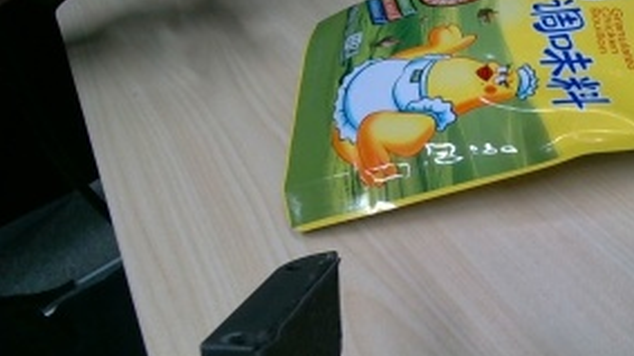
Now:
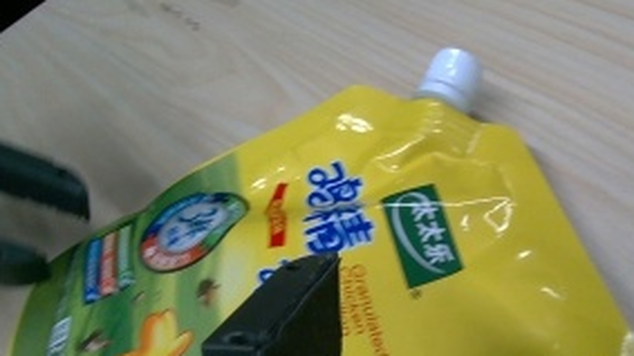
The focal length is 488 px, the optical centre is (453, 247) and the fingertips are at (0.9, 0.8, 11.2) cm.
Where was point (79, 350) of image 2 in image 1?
[374, 46]
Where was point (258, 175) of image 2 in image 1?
out of view
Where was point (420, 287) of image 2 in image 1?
out of view
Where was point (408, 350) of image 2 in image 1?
out of view
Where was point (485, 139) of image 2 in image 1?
out of view
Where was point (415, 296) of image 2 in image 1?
out of view
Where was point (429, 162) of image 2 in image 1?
out of view
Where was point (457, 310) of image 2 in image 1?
out of view
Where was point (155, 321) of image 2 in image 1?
[441, 30]
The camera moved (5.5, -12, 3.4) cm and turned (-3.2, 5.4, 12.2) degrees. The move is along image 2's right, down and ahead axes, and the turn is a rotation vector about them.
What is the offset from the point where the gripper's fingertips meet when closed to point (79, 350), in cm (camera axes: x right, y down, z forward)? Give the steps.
In image 1: (374, 46)
Lens distortion: small
With the camera's turn undone = (374, 46) rotated by (3.2, -5.4, -12.2) degrees = (278, 36)
Shift in y = 36 − 350 = -314 px
Pixels from centre = 36 − 247 = -211 px
Depth = (focal length × move down − pixels from centre × move ahead) ÷ shift = (488 × (-12) − (-211) × 3.4) ÷ (-314) = (-5856 − (-717.4)) ÷ (-314) = -5138.6 ÷ (-314) = 16.4 cm
Right of the camera = (x − centre x) × depth ÷ focal length = (79 − 453) × 16.4 ÷ 488 = -12.6 cm
Down from the camera = (y − centre y) × depth ÷ focal length = (350 − 247) × 16.4 ÷ 488 = 3.5 cm
Offset = (right, down, depth) − fingertips = (-12.6, 3.5, 16.4) − (0.9, 0.8, 11.2) = (-13.5, 2.7, 5.2) cm
Would the fingertips close on that exact spot? no
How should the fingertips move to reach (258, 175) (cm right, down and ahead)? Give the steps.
In image 1: out of view, so can't triangulate
Depth by eye ≈ 18.8 cm
Right of the camera = (x − centre x) × depth ÷ focal length = (258 − 453) × 18.8 ÷ 488 = -7.5 cm
Down from the camera = (y − centre y) × depth ÷ focal length = (175 − 247) × 18.8 ÷ 488 = -2.8 cm
Offset = (right, down, depth) − fingertips = (-7.5, -2.8, 18.8) − (0.9, 0.8, 11.2) = (-8.4, -3.6, 7.6) cm
Would the fingertips close on that exact spot? no
